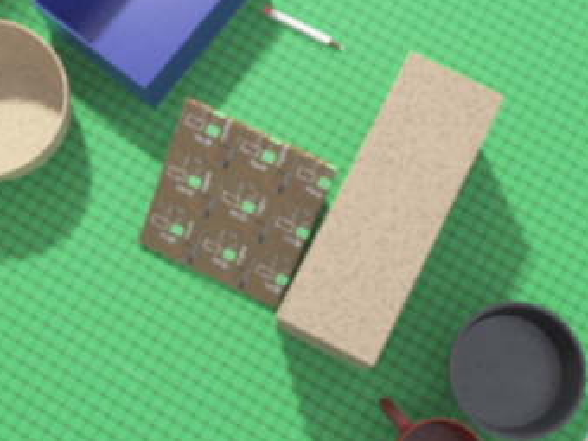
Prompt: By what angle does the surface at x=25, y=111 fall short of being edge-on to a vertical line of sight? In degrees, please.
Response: 90

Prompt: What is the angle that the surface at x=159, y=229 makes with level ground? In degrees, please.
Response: 38

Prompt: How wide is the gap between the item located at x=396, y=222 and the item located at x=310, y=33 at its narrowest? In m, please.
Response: 0.064

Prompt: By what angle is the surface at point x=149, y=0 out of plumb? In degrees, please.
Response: 90

